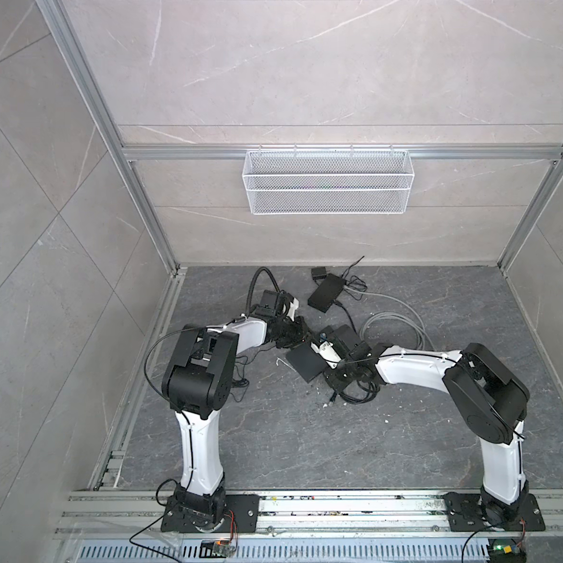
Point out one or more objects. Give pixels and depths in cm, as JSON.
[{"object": "black power adapter with cable", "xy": [318, 273], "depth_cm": 120.0}, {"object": "long black ethernet cable", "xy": [335, 301], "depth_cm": 112.4}, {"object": "white wire mesh basket", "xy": [271, 188], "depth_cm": 95.9}, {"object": "aluminium mounting rail", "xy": [84, 514], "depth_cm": 75.7}]
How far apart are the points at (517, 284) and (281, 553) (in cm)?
109.5
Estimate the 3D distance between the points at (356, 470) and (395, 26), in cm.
98.0
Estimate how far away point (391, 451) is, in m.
0.835
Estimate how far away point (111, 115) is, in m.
0.877
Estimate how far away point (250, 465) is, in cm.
81.5
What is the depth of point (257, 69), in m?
0.799
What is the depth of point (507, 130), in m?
0.915
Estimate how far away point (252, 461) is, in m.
0.822
